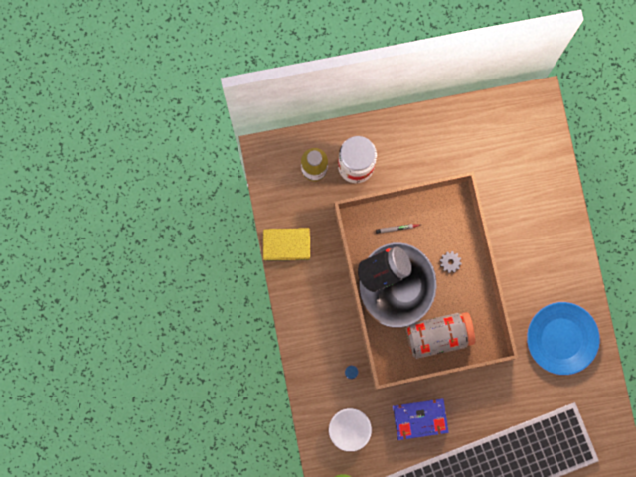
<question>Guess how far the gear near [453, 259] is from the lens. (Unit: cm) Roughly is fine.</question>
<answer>316cm.</answer>
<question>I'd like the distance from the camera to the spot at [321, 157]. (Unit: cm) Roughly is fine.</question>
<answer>309cm.</answer>
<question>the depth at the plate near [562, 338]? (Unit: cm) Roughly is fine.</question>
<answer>315cm.</answer>
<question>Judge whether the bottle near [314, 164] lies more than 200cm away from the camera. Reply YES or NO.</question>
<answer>YES.</answer>
